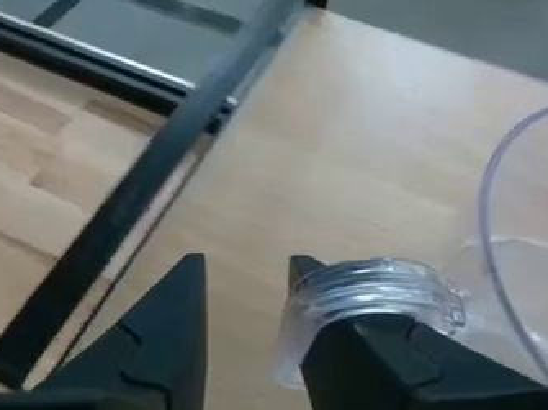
[request] How far from the tips of my gripper is the black rail at <179, 154>, in inches? Roughly is fine.
[reply] 2 in.
